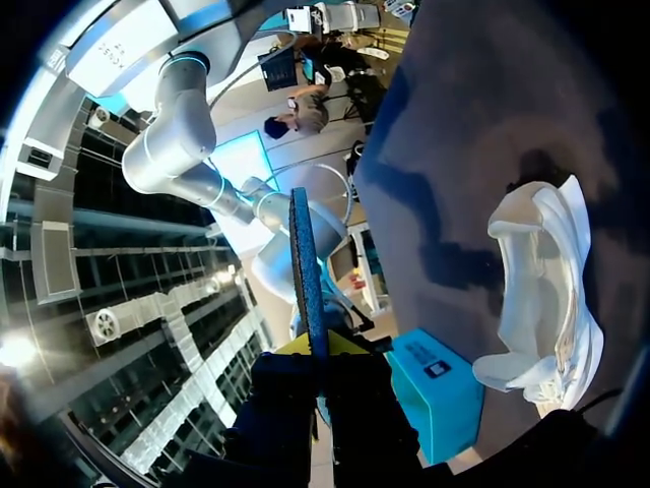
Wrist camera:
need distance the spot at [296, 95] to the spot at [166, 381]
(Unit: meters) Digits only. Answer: 5.64
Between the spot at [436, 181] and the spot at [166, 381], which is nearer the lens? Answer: spot at [436, 181]
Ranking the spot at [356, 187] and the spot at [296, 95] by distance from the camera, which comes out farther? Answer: spot at [296, 95]
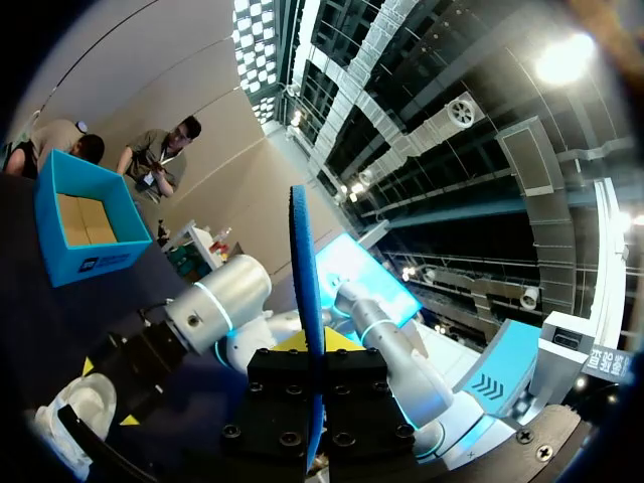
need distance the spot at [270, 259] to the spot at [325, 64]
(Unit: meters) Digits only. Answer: 4.39
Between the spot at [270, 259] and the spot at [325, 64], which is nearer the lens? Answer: spot at [270, 259]
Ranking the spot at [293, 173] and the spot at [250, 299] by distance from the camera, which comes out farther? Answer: spot at [293, 173]
